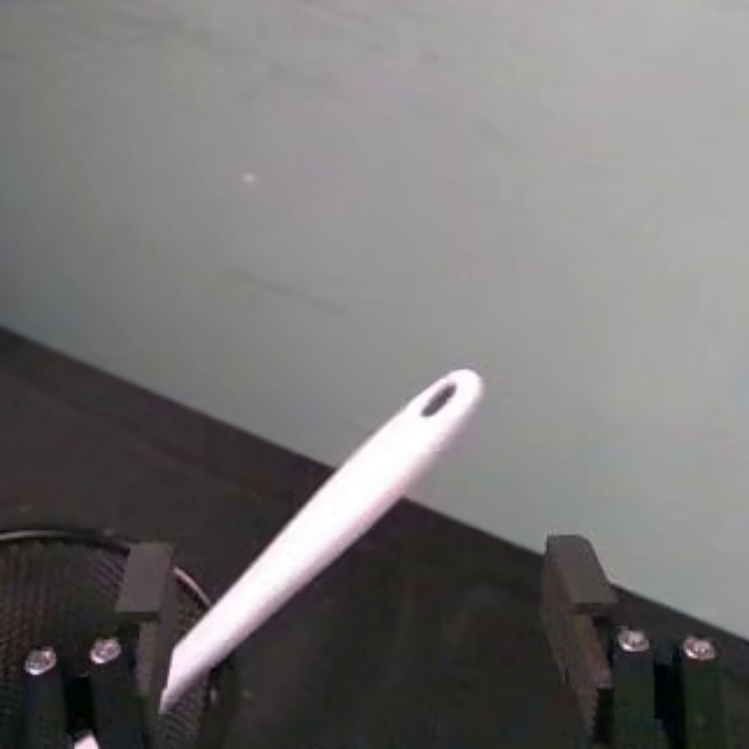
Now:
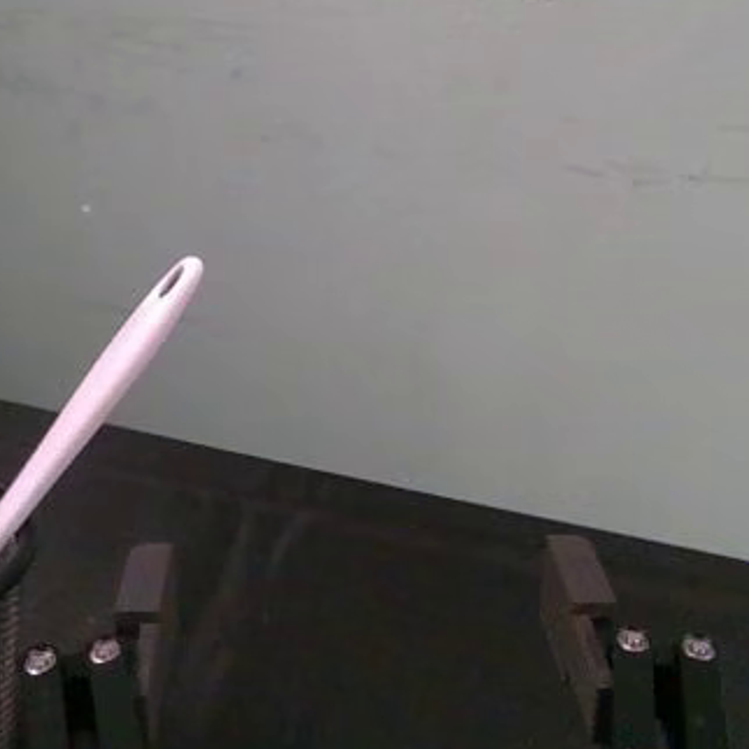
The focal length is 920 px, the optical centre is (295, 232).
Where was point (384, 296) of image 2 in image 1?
[556, 321]
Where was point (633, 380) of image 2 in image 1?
out of view
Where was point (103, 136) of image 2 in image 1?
[278, 106]
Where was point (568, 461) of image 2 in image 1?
[731, 530]
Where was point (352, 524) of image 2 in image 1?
[529, 613]
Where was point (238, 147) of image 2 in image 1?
[421, 138]
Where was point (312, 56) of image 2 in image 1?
[519, 52]
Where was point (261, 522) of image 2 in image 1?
[429, 593]
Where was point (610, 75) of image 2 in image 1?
out of view
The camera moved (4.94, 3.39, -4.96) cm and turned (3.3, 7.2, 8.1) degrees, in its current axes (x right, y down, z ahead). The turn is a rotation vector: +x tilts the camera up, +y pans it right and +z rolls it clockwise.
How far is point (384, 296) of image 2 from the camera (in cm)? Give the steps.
Same point in image 1: (556, 321)
Lens distortion: small
Corrected for the turn = (556, 321) rotated by (-3.3, -7.2, -8.1) degrees = (450, 343)
Disparity in x = 450 − 384 = 66 px
Pixels from centre = 450 − 295 = 155 px
Depth = (focal length × move right − pixels from centre × move ahead) / disparity = (920 × 4.94 − 155 × (-4.96)) / 66 = (4544.8 − (-768.8)) / 66 = 5313.6 / 66 = 80.5 cm
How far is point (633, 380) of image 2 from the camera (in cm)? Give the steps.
Same point in image 1: out of view, so can't triangulate
Depth ≈ 77.0 cm
